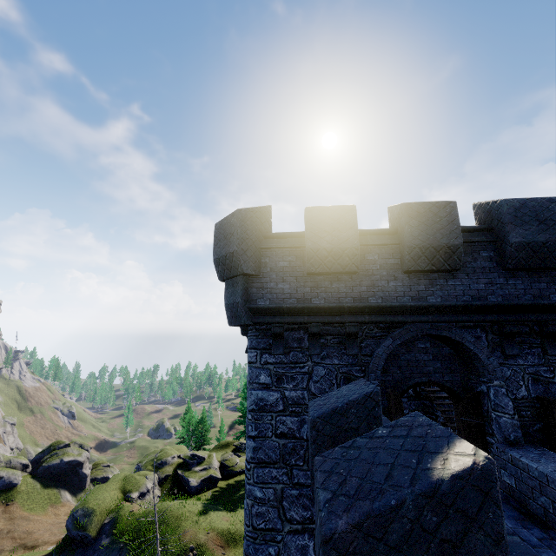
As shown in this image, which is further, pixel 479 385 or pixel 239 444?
pixel 239 444

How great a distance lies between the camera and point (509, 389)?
7043mm

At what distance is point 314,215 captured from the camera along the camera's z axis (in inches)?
294

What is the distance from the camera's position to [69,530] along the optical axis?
21188 millimetres

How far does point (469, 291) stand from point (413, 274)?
142 centimetres

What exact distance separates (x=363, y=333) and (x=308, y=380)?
196 centimetres

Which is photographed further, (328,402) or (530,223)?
(530,223)

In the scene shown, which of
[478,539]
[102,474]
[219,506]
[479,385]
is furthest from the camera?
[102,474]

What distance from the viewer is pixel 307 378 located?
7504 millimetres

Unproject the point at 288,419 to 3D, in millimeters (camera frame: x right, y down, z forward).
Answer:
(286, 3717, 7320)

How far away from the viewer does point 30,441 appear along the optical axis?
243ft

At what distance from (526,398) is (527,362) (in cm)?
88

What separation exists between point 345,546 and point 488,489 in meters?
1.06

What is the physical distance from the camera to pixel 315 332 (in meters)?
7.42

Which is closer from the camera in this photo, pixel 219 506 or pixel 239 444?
pixel 219 506

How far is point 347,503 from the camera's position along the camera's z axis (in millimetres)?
2143

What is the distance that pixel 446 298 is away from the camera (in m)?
7.20

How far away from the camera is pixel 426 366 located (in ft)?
27.1

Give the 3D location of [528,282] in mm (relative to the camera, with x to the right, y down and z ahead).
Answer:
(6417, 122, 7117)

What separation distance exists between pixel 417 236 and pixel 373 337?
2.89m

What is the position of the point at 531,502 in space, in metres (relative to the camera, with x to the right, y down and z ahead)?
(5.20, 4.61, 5.71)

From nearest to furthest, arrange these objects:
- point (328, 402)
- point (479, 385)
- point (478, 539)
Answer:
point (478, 539), point (328, 402), point (479, 385)

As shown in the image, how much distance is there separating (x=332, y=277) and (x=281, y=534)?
6.47 m
